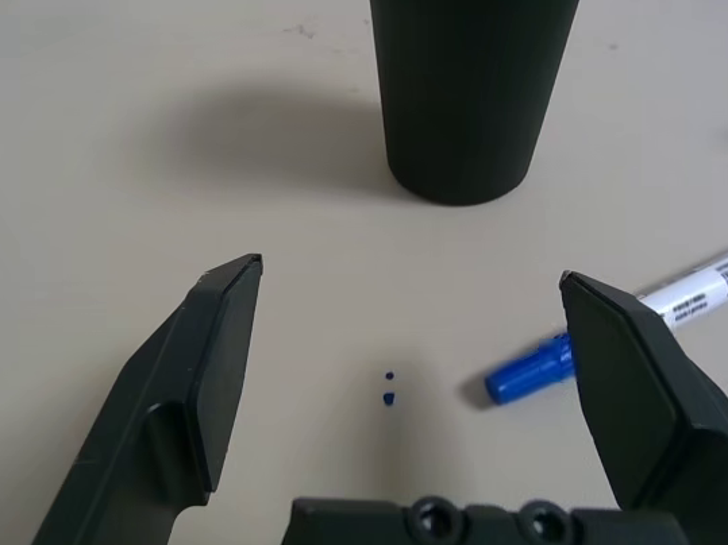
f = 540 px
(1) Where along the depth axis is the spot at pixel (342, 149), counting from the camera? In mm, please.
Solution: 271 millimeters
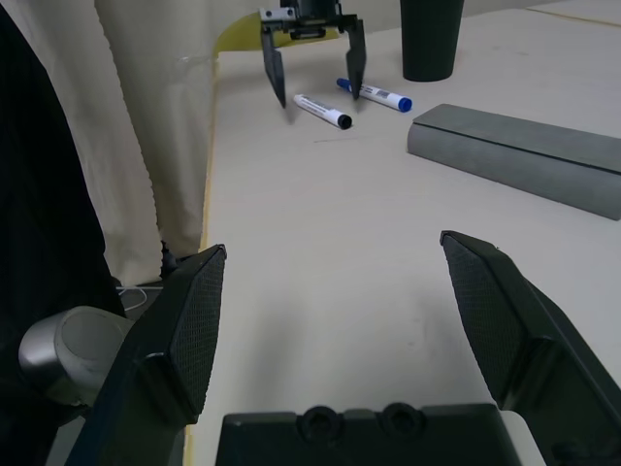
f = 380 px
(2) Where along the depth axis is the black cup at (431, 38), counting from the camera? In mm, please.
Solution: 448 millimeters
